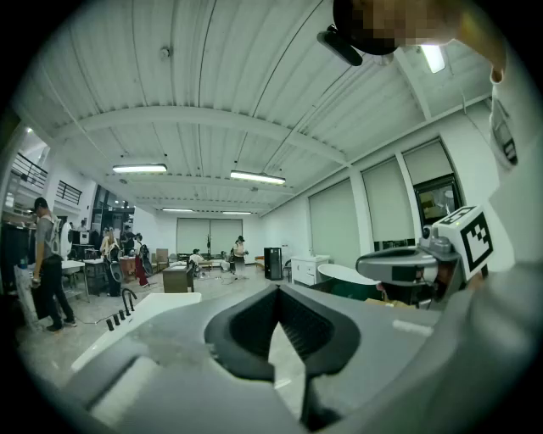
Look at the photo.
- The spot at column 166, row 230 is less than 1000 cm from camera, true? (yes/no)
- Yes
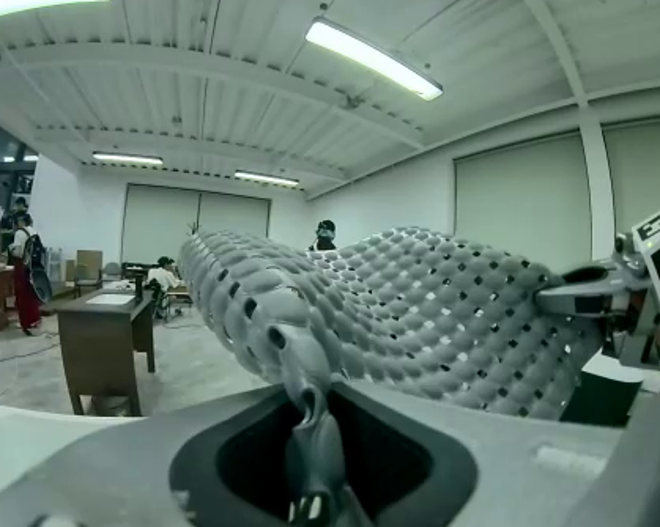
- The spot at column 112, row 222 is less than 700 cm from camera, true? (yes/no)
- Yes
